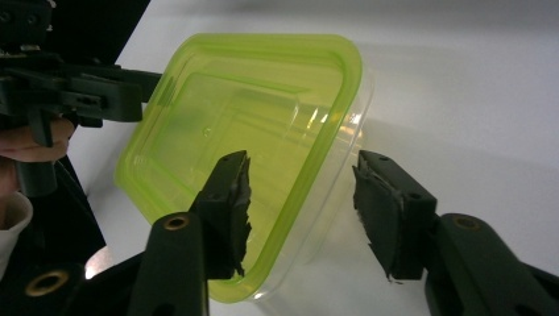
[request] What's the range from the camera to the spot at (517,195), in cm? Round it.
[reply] Approximately 11 centimeters.
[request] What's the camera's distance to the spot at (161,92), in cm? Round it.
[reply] Approximately 19 centimeters.
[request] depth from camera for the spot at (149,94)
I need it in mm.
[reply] Approximately 215 millimeters.
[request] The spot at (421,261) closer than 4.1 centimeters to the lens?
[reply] No.
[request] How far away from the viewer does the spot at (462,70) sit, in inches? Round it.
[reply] Approximately 5 inches.
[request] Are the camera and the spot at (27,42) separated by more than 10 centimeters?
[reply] Yes.
